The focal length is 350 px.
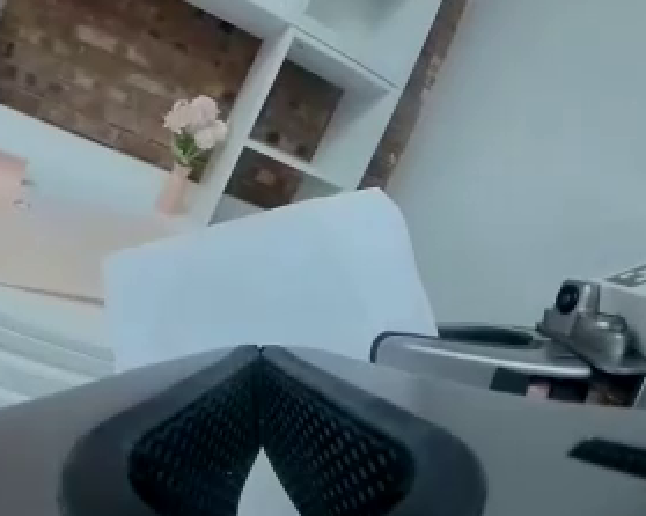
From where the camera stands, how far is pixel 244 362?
0.10 meters

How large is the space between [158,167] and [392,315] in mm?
818

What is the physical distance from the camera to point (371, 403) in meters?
0.08

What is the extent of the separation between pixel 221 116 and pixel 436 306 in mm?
805

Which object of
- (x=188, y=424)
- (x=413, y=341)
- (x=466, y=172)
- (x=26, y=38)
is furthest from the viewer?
(x=466, y=172)

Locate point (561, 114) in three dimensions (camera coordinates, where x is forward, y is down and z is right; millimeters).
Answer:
(769, -327, 616)

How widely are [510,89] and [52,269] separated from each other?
115.4 centimetres

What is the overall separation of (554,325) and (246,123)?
0.61 metres

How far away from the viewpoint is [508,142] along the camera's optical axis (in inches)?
34.84

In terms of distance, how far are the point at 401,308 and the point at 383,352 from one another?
2.7 centimetres

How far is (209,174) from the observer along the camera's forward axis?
77.1 cm

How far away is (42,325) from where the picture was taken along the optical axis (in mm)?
324

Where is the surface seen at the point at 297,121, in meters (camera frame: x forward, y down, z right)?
(0.981, -0.405, -0.069)

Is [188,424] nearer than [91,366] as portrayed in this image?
Yes

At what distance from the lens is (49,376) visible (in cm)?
35.2

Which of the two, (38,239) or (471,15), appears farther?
(471,15)

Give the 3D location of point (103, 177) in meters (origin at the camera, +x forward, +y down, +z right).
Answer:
(0.760, -0.190, -0.559)

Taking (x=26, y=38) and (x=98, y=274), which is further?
(x=26, y=38)

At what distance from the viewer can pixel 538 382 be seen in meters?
0.16

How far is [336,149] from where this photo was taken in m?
0.87

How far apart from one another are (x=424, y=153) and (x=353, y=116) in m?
0.37

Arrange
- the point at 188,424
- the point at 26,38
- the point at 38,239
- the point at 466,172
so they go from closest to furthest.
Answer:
the point at 188,424 < the point at 38,239 < the point at 26,38 < the point at 466,172

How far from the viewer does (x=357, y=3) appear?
825mm
